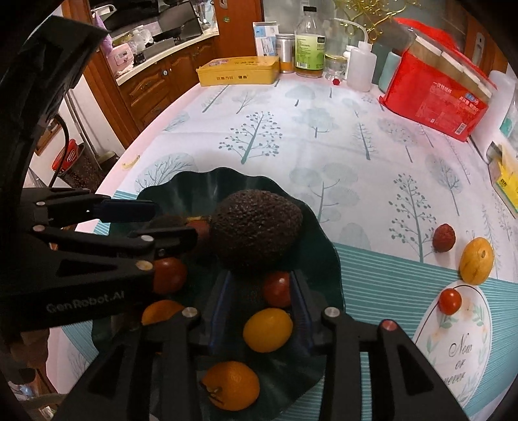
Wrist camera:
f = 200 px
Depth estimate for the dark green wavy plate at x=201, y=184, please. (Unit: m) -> approx. 0.195m
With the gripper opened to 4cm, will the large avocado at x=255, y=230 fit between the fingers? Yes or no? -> no
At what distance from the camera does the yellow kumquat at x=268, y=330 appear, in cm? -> approx. 11.7cm
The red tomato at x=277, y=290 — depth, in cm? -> approx. 13.6cm
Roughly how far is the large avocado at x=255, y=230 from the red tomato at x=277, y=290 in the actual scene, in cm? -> approx. 4.7cm
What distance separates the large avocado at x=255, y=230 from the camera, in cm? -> approx. 12.9cm
